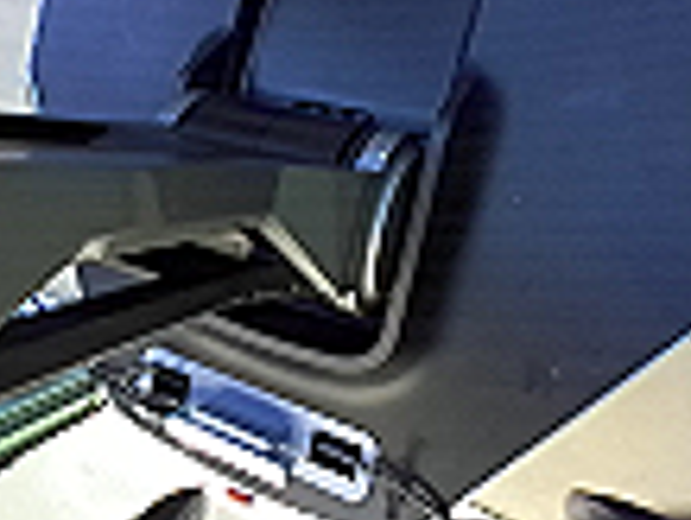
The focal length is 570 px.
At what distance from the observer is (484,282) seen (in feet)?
1.296

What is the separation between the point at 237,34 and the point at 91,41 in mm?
155

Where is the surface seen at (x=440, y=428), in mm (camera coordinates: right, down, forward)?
(68, 122, 421)

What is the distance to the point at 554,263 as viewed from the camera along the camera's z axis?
383mm

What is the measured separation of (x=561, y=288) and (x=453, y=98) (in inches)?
5.65

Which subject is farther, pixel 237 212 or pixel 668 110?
pixel 668 110

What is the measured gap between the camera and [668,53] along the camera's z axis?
1.173ft

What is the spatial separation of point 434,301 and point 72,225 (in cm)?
28.2

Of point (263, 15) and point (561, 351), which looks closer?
point (561, 351)

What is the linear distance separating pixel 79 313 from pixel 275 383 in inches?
11.06

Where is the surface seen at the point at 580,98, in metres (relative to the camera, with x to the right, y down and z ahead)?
(0.149, -0.104, 0.371)

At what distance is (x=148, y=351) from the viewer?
508mm

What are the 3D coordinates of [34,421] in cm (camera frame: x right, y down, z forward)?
(-45.4, 23.7, 81.9)

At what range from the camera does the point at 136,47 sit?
500mm

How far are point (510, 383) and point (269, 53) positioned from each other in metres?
0.317

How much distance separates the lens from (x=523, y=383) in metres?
0.396

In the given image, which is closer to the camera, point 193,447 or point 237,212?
point 237,212

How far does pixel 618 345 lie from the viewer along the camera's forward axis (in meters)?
0.377

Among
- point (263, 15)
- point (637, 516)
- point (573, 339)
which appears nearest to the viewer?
point (637, 516)

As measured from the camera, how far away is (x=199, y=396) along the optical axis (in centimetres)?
50.0

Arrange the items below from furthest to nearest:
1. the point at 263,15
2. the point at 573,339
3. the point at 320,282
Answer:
the point at 263,15 > the point at 573,339 > the point at 320,282

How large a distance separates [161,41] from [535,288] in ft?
1.215

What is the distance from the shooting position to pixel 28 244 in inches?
6.09
